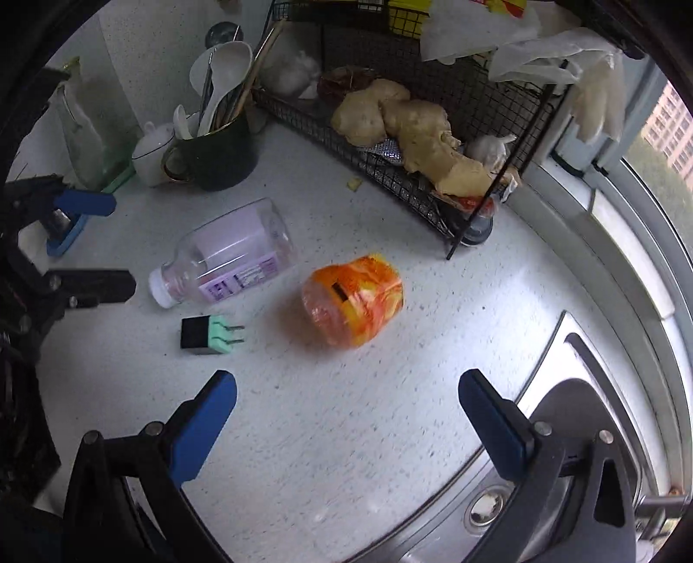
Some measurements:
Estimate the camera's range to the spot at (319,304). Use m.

about 0.183 metres

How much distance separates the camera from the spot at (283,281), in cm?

about 23.5 centimetres

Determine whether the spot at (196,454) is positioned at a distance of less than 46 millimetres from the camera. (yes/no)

no

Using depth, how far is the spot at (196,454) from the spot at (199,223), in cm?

about 27.1 centimetres

